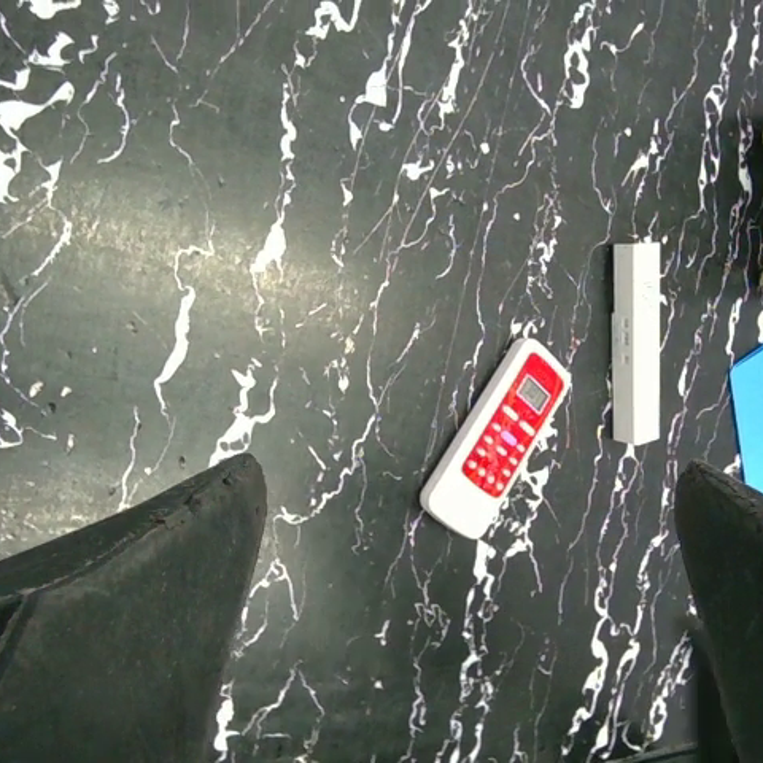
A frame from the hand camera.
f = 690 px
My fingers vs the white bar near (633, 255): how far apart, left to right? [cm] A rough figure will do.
Right by 11 centimeters.

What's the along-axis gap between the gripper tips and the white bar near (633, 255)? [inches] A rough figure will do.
12 inches.

